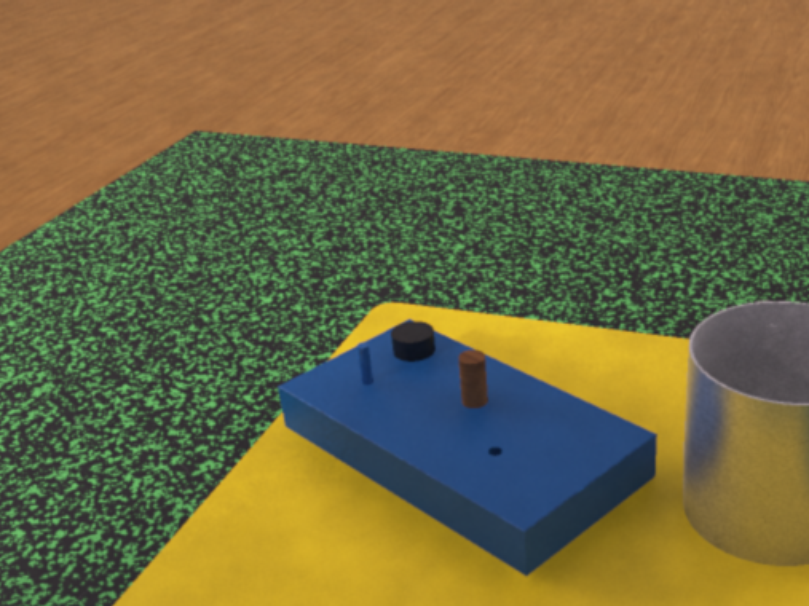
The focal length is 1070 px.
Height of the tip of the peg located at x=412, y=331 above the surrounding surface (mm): 10 mm
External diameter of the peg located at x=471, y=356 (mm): 12 mm
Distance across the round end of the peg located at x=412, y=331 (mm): 20 mm
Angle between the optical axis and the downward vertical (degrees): 62°
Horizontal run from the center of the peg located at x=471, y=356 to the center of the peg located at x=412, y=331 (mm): 54 mm
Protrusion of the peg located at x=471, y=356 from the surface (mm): 23 mm
